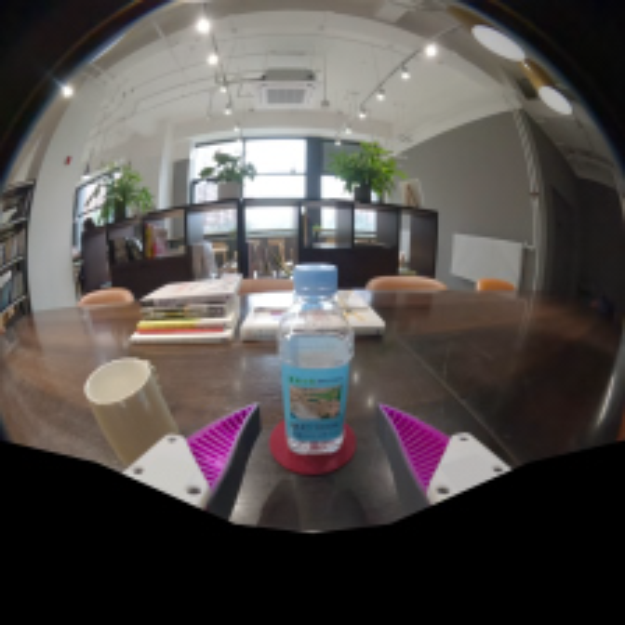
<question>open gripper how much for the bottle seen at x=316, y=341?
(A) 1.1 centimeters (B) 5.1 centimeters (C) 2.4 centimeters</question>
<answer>(B) 5.1 centimeters</answer>
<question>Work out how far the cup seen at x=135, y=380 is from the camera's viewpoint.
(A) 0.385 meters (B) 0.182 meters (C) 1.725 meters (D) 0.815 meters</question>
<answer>(B) 0.182 meters</answer>
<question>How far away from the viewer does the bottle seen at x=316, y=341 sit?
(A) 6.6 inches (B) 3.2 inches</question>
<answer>(A) 6.6 inches</answer>
